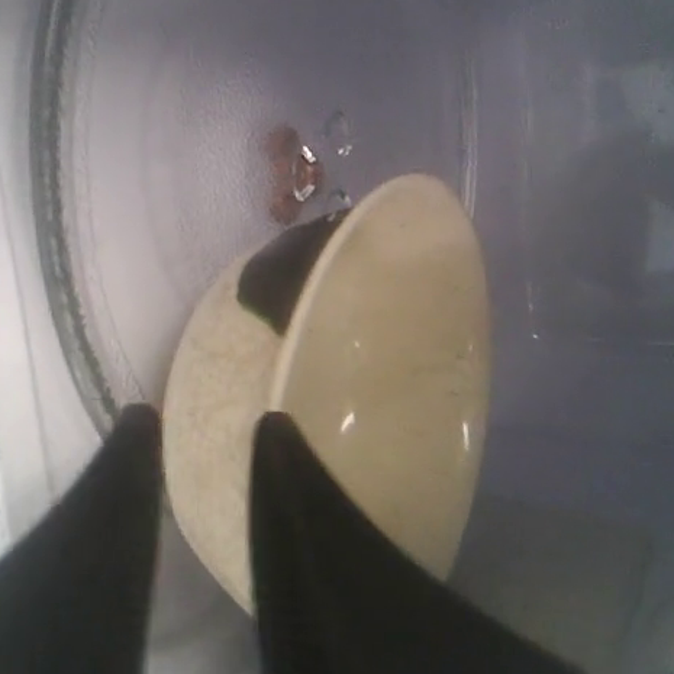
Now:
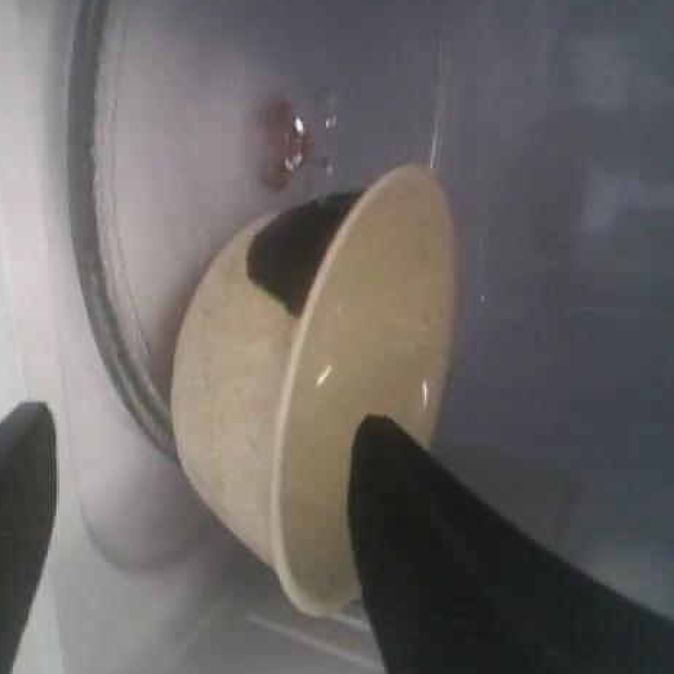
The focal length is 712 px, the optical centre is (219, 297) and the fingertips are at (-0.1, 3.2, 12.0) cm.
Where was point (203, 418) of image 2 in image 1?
[191, 462]
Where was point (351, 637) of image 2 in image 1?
out of view
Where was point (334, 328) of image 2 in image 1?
[352, 364]
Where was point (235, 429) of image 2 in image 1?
[223, 472]
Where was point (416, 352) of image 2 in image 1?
[451, 390]
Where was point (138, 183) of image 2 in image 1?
[120, 213]
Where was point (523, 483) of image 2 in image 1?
[592, 538]
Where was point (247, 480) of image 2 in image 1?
[236, 532]
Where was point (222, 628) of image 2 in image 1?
out of view
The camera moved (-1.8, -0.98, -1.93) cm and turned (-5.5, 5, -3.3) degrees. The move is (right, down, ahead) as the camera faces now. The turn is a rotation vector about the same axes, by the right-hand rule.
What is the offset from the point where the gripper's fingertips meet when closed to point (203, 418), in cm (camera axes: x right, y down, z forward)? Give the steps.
Same point in image 1: (191, 462)
Lens distortion: small
With the camera's turn undone = (191, 462) rotated by (5.5, -5, 3.3) degrees = (122, 389)
Parallax in x = 122 - 203 = -81 px
Pixels from centre = 122 - 219 = -97 px
Depth = (focal length · move right - pixels from centre · move ahead) / parallax = (712 · (-1.8) - (-97) · (-1.93)) / (-81) = (-1281.6 - 187.21) / (-81) = -1468.81 / (-81) = 18.1 cm
Right of the camera = (x - centre x) · depth / focal length = (203 - 219) · 18.1 / 712 = -0.4 cm
Down from the camera = (y - centre y) · depth / focal length = (418 - 297) · 18.1 / 712 = 3.1 cm
From the fingertips = (right, down, depth) - fingertips = (-0.4, 3.1, 18.1) - (-0.1, 3.2, 12.0) = (-0.3, -0.1, 6.1) cm
Is that point where the fingertips would close? no
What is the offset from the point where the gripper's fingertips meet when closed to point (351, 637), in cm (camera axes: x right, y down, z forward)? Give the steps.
Same point in image 1: out of view, so can't triangulate
Estimated depth ≈ 22.1 cm
Right of the camera ≈ 4.0 cm
Down from the camera ≈ 10.4 cm
From the fingertips = (right, down, depth) - fingertips = (4.0, 10.4, 22.1) - (-0.1, 3.2, 12.0) = (4.1, 7.2, 10.1) cm
Is that point where the fingertips would close? no
